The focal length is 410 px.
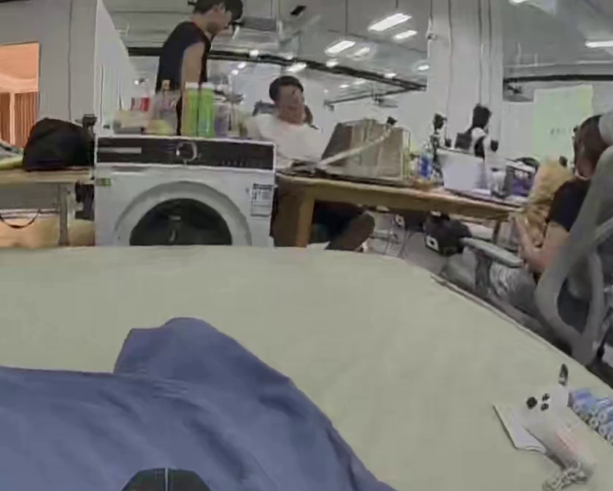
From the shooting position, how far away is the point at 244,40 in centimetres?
801.5

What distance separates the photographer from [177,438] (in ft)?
1.011

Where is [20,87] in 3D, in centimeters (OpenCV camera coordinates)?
(-419.6, -266.1, 511.4)

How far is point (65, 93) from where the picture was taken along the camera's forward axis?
5061mm

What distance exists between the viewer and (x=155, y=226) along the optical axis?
1290 millimetres

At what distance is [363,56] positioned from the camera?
8485 millimetres

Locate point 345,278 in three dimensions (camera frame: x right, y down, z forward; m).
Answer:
(0.086, 0.068, 0.910)

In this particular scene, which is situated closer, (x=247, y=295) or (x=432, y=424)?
(x=432, y=424)

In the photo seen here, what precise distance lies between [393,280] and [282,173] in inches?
24.92

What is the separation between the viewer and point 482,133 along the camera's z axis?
3975mm

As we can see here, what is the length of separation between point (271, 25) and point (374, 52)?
218.7 cm

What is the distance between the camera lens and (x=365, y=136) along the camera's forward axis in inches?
60.38

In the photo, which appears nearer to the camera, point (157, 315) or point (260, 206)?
point (157, 315)

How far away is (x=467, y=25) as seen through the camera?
19.295ft

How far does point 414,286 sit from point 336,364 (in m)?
0.482

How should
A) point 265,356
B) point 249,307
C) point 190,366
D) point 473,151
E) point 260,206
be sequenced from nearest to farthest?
1. point 190,366
2. point 265,356
3. point 249,307
4. point 260,206
5. point 473,151

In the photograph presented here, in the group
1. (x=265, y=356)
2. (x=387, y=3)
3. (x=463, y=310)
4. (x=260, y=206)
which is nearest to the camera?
(x=265, y=356)

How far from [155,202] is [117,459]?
3.559ft

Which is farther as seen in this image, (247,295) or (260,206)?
(260,206)

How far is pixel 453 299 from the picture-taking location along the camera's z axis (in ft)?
2.909

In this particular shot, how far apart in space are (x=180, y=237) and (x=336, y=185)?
0.543 metres

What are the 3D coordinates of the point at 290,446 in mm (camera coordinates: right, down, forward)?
(-6, 172, 336)

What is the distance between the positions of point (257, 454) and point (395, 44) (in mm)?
9260
